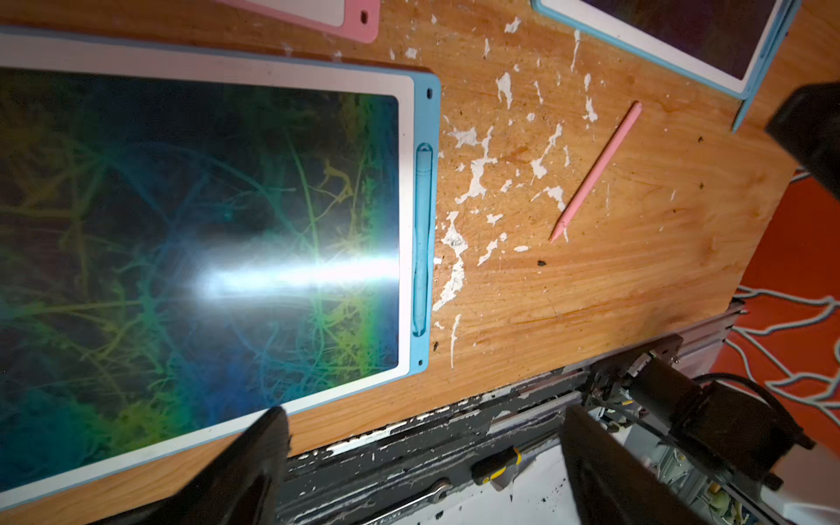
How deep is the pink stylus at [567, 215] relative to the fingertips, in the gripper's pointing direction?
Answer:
That'd be 162 mm.
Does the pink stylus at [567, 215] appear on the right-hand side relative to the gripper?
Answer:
yes
